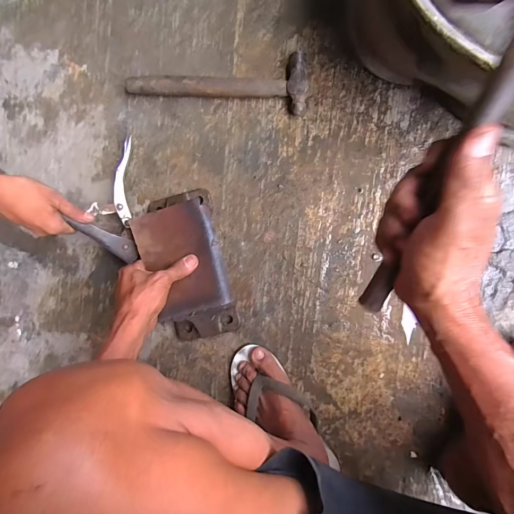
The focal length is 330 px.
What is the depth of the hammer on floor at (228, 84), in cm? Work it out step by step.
Endpoints: (125, 83), (307, 83)
Real size ≈ 29.0 cm
Size in pixels = 307 − 125 = 182 px
Distance = focal length × real size / size in pixels = 330 × 29.0 / 182 = 52.6 cm
